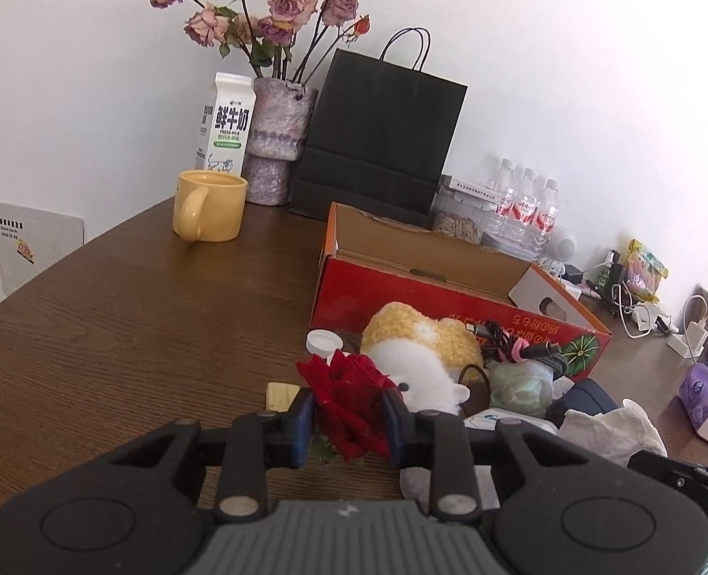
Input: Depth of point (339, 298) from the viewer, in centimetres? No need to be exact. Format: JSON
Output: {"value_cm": 32}
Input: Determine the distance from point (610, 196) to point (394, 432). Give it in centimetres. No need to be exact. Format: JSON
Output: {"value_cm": 99}
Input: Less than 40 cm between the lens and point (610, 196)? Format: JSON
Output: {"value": false}
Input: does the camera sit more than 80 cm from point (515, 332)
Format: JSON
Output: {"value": false}
